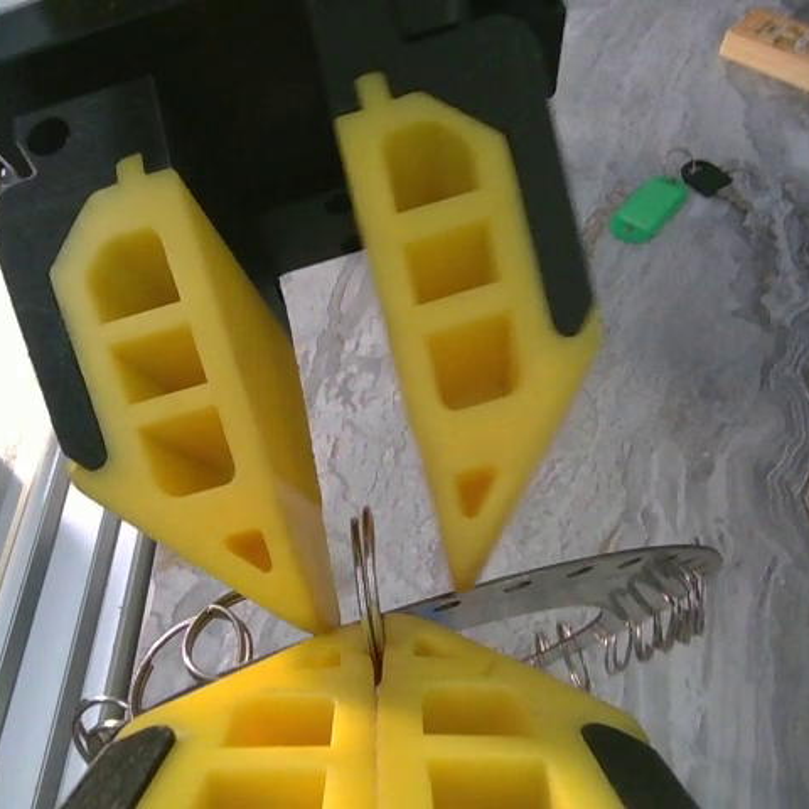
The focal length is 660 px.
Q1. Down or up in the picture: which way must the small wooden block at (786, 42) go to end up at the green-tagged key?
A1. down

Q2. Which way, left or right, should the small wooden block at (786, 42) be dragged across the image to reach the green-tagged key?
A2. left

